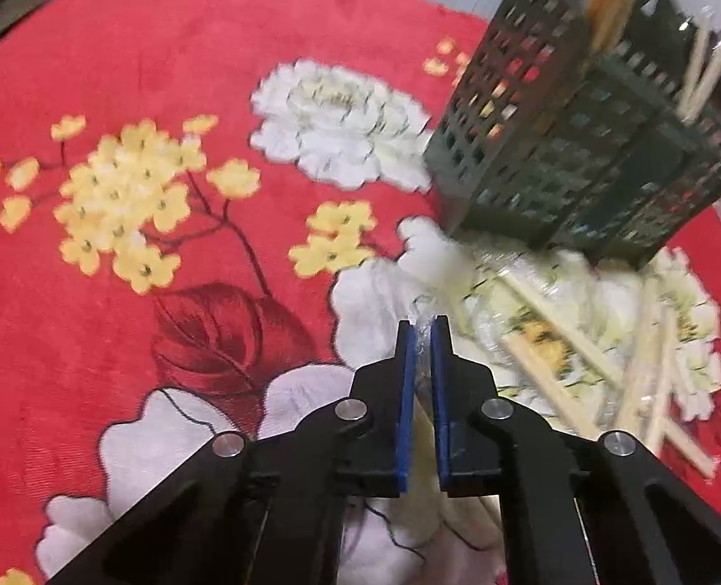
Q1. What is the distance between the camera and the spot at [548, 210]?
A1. About 7.0 in

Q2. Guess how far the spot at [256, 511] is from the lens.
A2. About 2.6 in

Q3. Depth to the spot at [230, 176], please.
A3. About 6.3 in

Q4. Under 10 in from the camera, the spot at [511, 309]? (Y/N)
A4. Y

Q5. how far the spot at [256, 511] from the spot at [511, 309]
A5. About 5.4 in

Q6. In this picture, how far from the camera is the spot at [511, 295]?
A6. About 6.6 in

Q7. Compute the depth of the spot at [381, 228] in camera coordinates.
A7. About 6.6 in

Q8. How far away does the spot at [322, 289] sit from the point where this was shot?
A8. About 5.6 in

